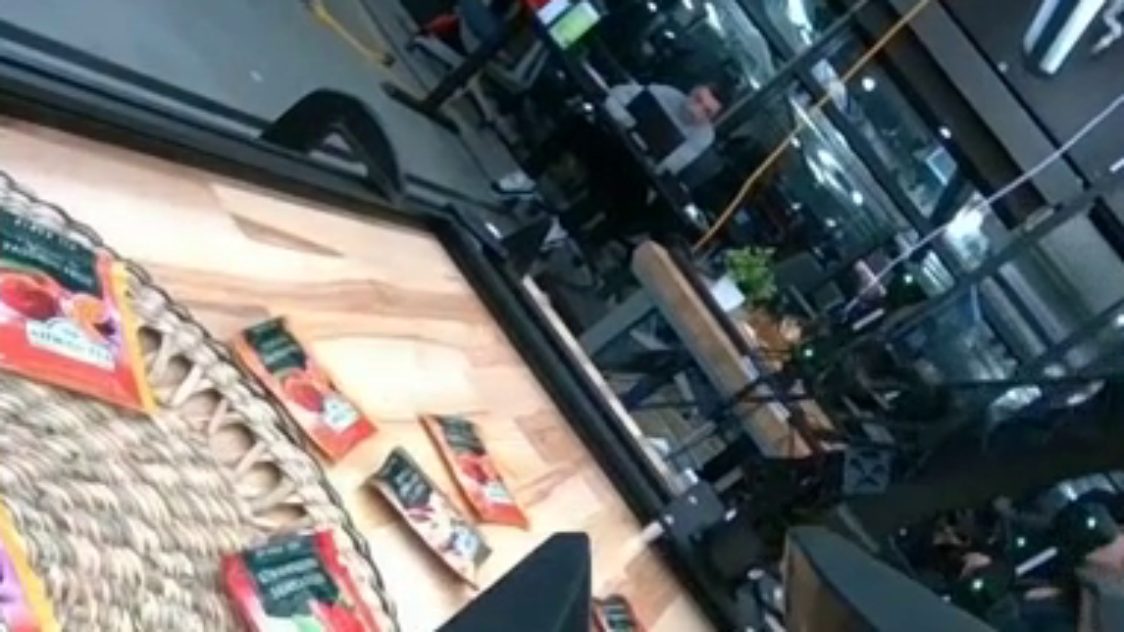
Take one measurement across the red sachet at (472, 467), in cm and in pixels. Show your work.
Actual span ≈ 7.9 cm
Endpoints: (443, 415), (505, 525)
Apparent span = √((505 − 443)² + (525 − 415)²) = 126 px
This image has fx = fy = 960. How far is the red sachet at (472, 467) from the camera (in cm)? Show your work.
Distance from the camera = focal length × actual span / apparent span = 960 × 7.9 / 126 = 60.2 cm
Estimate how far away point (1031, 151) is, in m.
3.503
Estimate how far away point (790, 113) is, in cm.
359.5
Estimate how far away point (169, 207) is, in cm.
46.2
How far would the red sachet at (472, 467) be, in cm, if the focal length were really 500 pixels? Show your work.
Distance from the camera = focal length × actual span / apparent span = 500 × 7.9 / 126 = 31.3 cm
